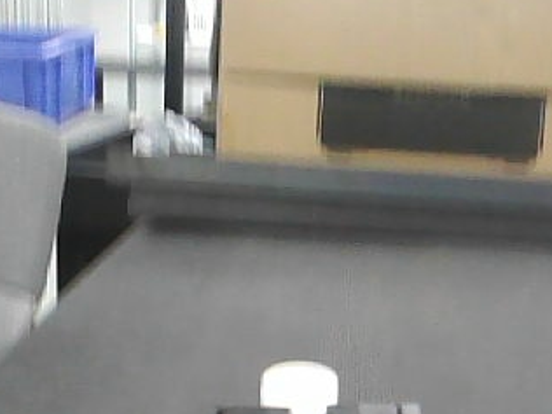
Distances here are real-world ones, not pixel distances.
dist the spot at column 236, row 297 to the spot at column 41, row 407: 232 mm
lens-to-spot at column 236, row 297 distance: 726 mm
distance from camera to the spot at column 484, row 338: 661 mm
viewer distance to the spot at column 49, row 252: 1129 mm
